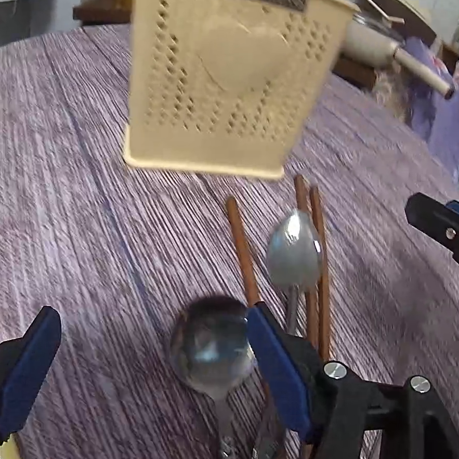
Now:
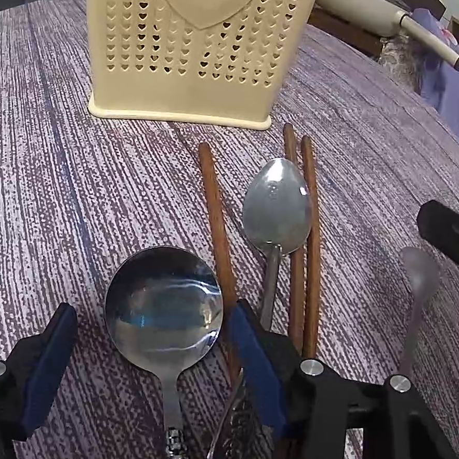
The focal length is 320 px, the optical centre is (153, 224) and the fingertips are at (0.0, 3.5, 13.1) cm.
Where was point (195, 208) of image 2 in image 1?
[227, 256]
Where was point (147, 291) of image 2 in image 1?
[198, 330]
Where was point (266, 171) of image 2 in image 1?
[285, 223]
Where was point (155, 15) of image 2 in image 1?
[193, 80]
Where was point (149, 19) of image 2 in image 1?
[188, 84]
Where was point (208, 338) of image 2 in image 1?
[247, 364]
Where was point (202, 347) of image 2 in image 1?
[244, 371]
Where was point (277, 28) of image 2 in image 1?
[297, 93]
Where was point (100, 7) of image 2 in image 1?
[144, 70]
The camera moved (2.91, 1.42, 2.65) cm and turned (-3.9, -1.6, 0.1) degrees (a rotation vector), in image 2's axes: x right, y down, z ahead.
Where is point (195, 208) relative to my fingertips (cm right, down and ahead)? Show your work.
Same point in image 1: (227, 256)
Lens distortion: small
Without the rotation = (227, 256) rotated by (3.9, 1.6, -0.1) degrees = (236, 234)
Shift in x = 236 - 195 = 41 px
Pixels from centre = 236 - 153 = 83 px
Depth = (focal length * move right - pixels from centre * move ahead) / shift = (320 * 2.91 - 83 * 2.65) / 41 = (931.2 - 219.95) / 41 = 711.25 / 41 = 17.3 cm
Right of the camera = (x - centre x) * depth / focal length = (195 - 153) * 17.3 / 320 = 2.3 cm
Down from the camera = (y - centre y) * depth / focal length = (208 - 224) * 17.3 / 320 = -0.9 cm
From the fingertips = (right, down, depth) - fingertips = (2.3, -0.9, 17.3) - (0.0, 3.5, 13.1) = (2.3, -4.4, 4.2) cm
Is that point where the fingertips would close? no
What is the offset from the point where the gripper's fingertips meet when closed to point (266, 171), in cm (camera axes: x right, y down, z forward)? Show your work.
Same point in image 1: (285, 223)
Lens distortion: too large to triangulate
Depth ≈ 16.1 cm
Right of the camera ≈ 6.0 cm
Down from the camera ≈ -2.8 cm
From the fingertips = (right, down, depth) - fingertips = (6.0, -2.8, 16.1) - (0.0, 3.5, 13.1) = (6.0, -6.3, 3.0) cm
Is that point where the fingertips would close? no
